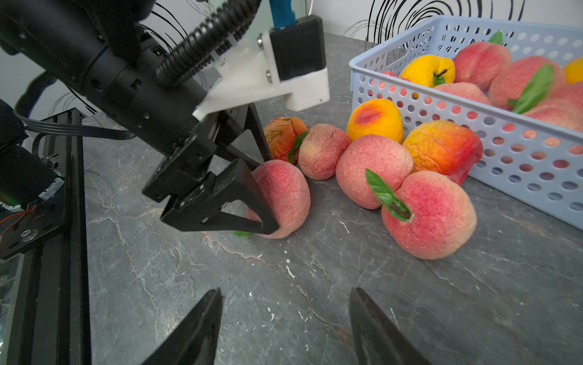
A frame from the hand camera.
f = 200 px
[INFO] TCP delta to the light blue basket at (519, 158): right: 22 cm, up: 2 cm, forward: 12 cm
[INFO] the pink peach at (285, 197) fingertip range: 10 cm
